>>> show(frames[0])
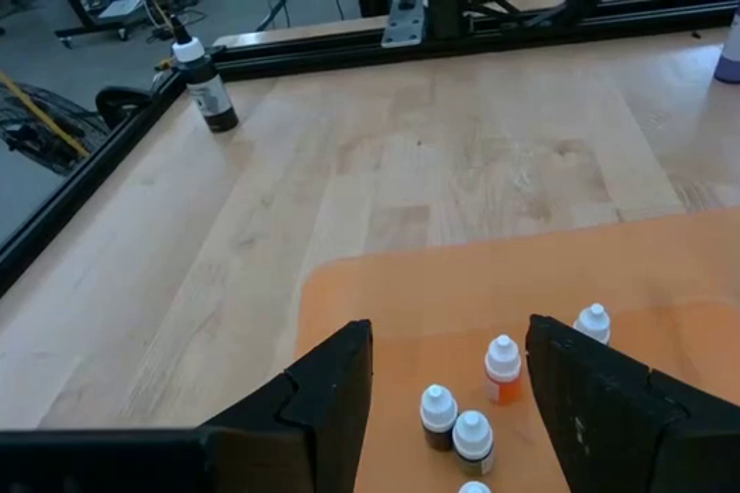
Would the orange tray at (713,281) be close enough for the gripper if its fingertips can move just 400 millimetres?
yes
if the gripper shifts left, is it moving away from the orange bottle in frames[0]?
yes
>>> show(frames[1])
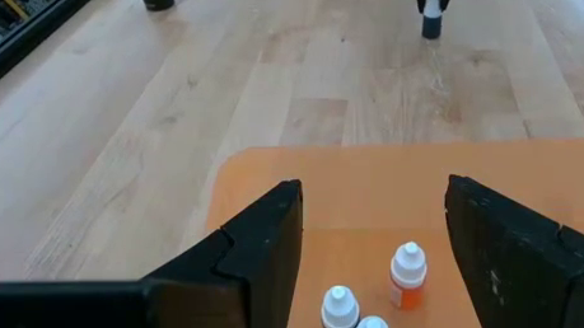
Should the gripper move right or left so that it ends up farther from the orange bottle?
left
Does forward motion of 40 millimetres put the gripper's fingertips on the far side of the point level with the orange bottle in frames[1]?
no
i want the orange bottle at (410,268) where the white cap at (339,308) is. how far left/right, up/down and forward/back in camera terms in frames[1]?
34 millimetres to the left, 12 millimetres down, 15 millimetres back
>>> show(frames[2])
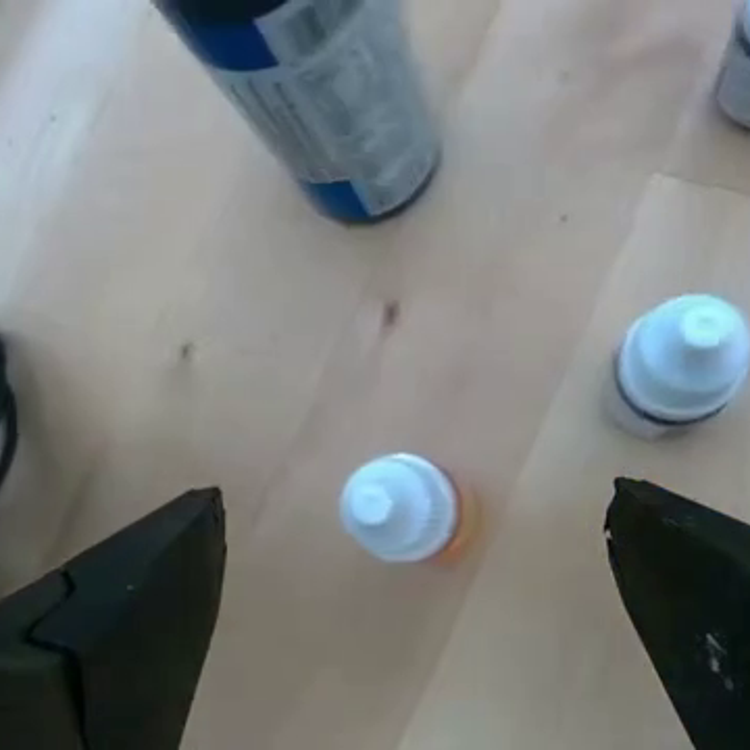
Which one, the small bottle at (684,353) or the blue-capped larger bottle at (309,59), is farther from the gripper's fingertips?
the blue-capped larger bottle
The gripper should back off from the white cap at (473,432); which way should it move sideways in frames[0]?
left
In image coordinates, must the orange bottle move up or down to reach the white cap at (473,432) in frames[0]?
down
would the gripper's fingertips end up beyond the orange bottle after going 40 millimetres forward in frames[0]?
no
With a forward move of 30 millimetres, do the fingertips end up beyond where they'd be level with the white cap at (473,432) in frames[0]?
no
